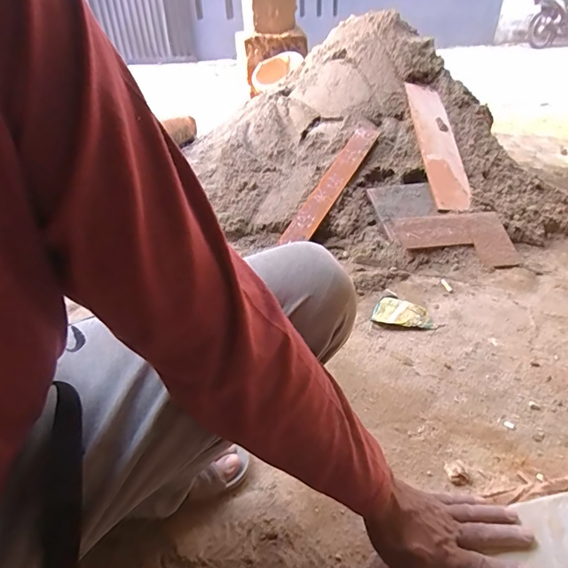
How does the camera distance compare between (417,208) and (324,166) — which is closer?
(417,208)

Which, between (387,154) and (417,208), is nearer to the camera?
(417,208)

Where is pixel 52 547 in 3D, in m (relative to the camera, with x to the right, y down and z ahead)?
(-0.172, 0.197, 0.309)

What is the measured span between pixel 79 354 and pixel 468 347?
687mm

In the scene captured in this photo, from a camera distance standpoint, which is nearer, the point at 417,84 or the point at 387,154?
the point at 387,154

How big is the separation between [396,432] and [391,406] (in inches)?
1.75

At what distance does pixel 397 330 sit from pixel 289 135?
83.2 centimetres

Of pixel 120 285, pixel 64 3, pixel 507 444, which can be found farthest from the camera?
pixel 507 444

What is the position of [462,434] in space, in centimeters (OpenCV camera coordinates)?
(28.4, 24.1, 64.4)

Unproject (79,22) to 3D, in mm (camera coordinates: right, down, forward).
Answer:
(-93, -119, 198)

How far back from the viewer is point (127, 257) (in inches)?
9.29

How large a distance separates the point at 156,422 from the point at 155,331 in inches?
4.79

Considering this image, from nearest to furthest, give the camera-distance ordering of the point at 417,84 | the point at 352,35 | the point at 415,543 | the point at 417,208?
the point at 415,543 < the point at 417,208 < the point at 417,84 < the point at 352,35

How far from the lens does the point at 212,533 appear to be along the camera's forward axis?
0.536m

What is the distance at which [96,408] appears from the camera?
34.9cm

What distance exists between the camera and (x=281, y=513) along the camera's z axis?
21.80 inches

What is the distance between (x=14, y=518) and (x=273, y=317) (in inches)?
9.34

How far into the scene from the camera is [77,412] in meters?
0.348

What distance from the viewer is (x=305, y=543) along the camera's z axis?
52.2cm

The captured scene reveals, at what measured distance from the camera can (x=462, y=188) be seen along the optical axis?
1.170 meters

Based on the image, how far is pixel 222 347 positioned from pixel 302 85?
1.542 meters

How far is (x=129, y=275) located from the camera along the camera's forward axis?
24.1 centimetres

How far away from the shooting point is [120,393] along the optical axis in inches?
13.92
